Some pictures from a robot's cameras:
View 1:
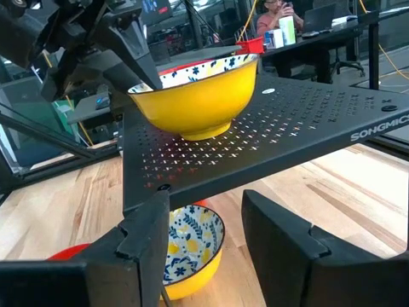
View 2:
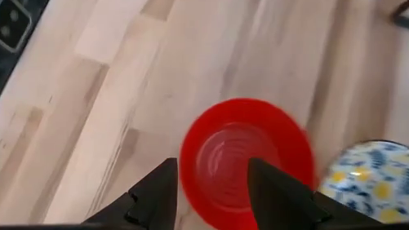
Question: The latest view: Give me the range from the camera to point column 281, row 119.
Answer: Approximately 26.0 cm.

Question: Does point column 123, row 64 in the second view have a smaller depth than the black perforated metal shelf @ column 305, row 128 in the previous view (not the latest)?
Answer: No.

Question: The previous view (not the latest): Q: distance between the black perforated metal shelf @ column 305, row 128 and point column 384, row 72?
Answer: Approximately 358.9 cm.

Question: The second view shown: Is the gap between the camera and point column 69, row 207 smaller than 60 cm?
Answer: Yes.

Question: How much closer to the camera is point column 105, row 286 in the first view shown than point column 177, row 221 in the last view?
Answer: 21.2 cm.

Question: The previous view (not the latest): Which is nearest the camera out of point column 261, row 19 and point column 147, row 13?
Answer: Point column 147, row 13.

